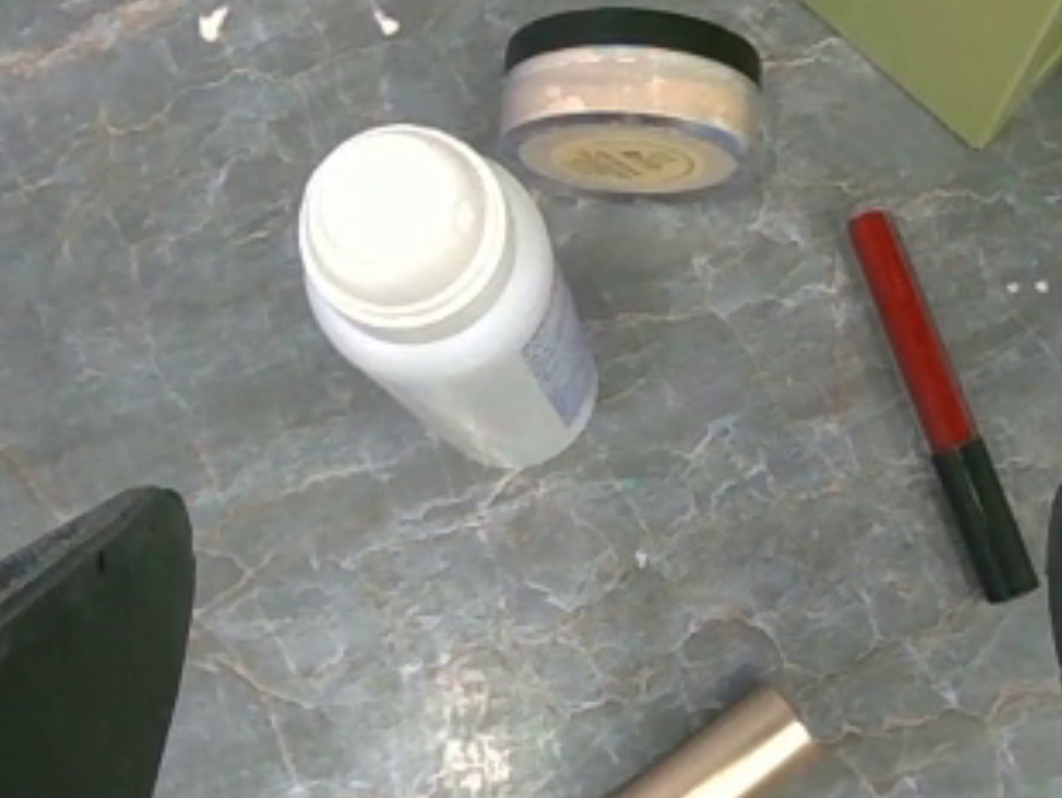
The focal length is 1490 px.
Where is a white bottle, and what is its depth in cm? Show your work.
Position in the image: (441, 304)
Edges: (371, 376), (533, 213)
Size in the image = √((533 − 371)² + (376 − 213)²) = 230 px
Actual size ≈ 3.9 cm
Distance = focal length × actual size / size in the image = 1490 × 3.9 / 230 = 25.3 cm
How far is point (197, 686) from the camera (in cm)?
36.5
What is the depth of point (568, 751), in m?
0.36
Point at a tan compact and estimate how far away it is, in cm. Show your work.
Position in the image: (634, 80)
Edges: (503, 93), (756, 114)
Size in the image = √((756 − 503)² + (114 − 93)²) = 254 px
Actual size ≈ 5.8 cm
Distance = focal length × actual size / size in the image = 1490 × 5.8 / 254 = 34.0 cm
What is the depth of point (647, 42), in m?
0.33
